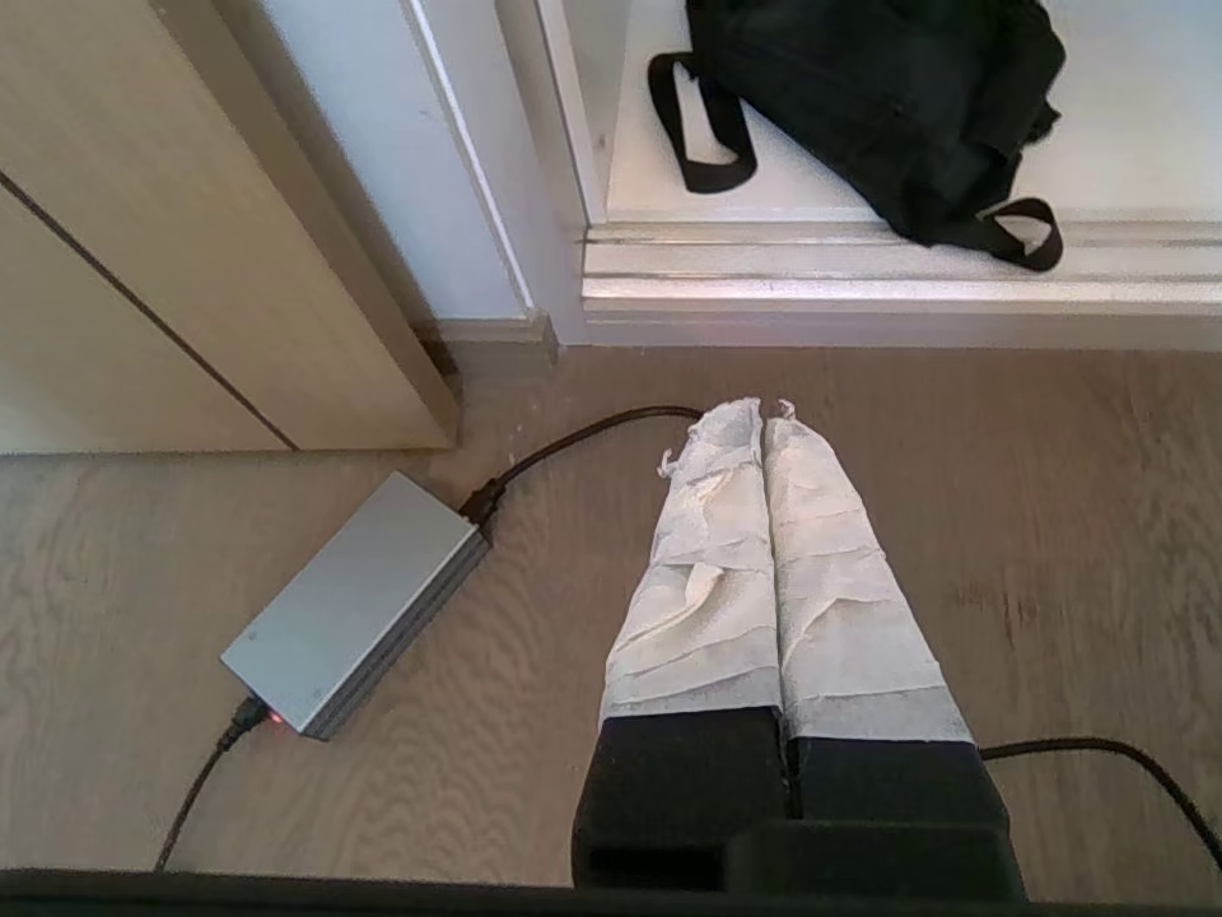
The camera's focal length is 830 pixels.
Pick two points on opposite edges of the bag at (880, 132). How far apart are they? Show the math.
Actual span ~ 38.6 cm
Edge pixels: (663, 129), (1045, 136)
Span in the image = sqrt((1045 - 663)**2 + (136 - 129)**2) = 382 px
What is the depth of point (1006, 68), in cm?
76.7
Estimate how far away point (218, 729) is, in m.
0.72
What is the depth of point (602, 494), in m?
0.79
